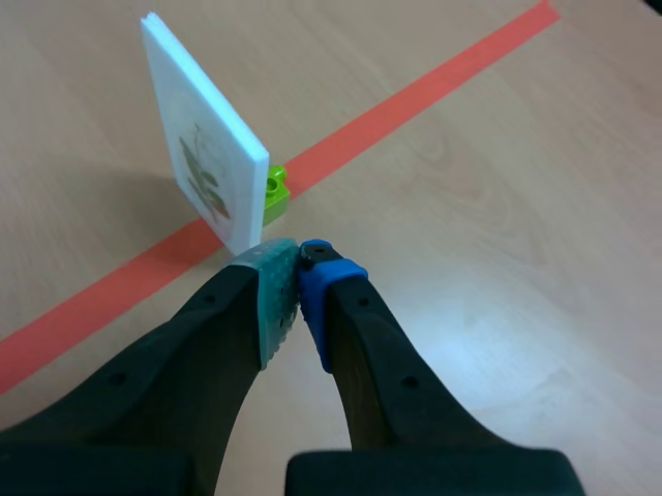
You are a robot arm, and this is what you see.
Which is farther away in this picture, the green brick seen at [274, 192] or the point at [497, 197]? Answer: point at [497, 197]
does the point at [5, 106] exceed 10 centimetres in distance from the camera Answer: yes
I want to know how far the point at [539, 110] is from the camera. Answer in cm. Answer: 27.8
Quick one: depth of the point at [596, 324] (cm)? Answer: 22.5
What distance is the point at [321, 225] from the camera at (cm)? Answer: 21.7
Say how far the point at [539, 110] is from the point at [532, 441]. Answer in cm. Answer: 21.2
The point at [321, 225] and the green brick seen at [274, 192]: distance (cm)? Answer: 3.5
